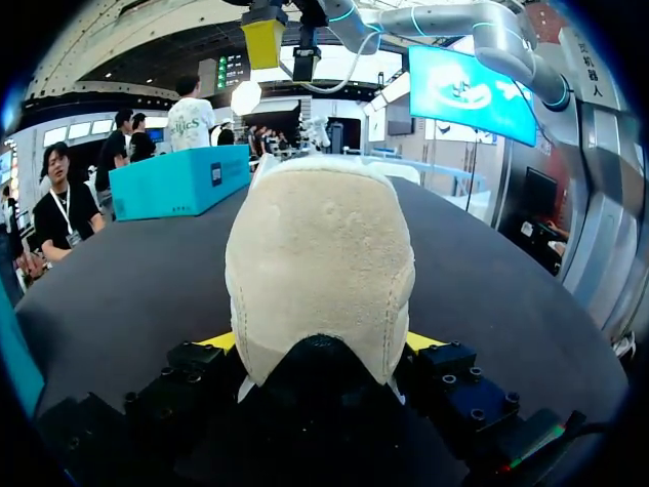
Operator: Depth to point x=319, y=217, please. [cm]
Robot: 6.7 centimetres.
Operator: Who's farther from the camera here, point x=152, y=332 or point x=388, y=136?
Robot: Point x=388, y=136.
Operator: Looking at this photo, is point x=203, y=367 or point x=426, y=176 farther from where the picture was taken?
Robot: Point x=426, y=176.
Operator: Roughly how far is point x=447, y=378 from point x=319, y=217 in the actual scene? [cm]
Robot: 7.1 centimetres.
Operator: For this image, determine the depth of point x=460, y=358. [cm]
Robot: 6.3 centimetres.
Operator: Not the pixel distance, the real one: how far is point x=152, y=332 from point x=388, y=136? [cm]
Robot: 686.0 centimetres.
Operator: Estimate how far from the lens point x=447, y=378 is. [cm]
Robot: 5.5 centimetres.
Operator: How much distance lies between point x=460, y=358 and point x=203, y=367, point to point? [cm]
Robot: 9.6 centimetres.
